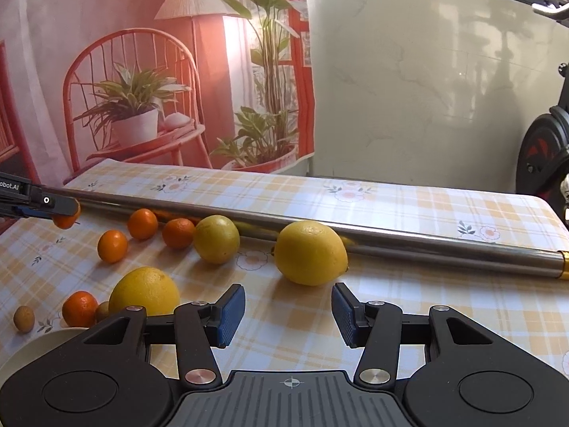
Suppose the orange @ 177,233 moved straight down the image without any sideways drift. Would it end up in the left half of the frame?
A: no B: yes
B

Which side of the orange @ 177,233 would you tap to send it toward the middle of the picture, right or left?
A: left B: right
A

